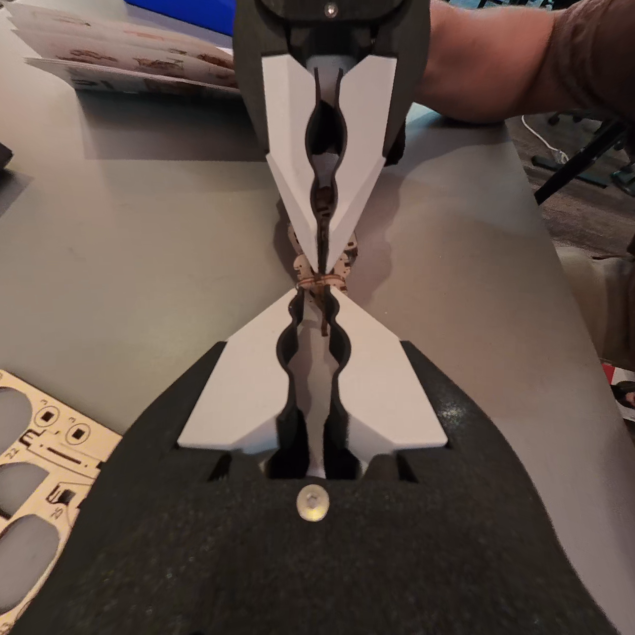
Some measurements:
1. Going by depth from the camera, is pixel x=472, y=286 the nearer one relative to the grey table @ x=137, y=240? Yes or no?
no
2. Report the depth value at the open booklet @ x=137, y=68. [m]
about 0.189 m
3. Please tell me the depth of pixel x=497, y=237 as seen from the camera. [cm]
about 27.0 cm
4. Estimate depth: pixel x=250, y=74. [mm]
about 127 mm
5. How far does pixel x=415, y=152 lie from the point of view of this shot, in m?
about 0.303 m
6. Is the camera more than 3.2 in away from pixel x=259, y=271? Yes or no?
yes
